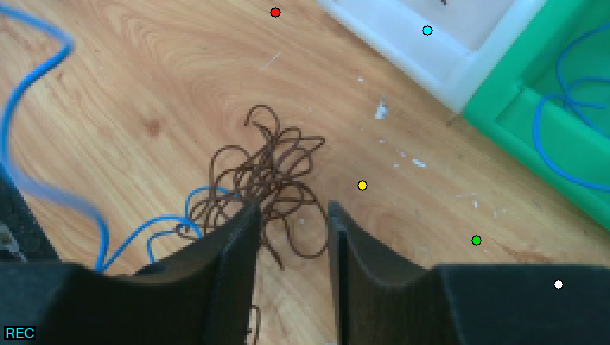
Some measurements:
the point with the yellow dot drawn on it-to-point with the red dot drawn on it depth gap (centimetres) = 6
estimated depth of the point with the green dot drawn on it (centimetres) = 18
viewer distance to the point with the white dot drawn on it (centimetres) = 3
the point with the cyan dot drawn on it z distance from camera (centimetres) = 17
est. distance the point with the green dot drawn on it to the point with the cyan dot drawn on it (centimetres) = 12
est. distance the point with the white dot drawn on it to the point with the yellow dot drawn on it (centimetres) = 17
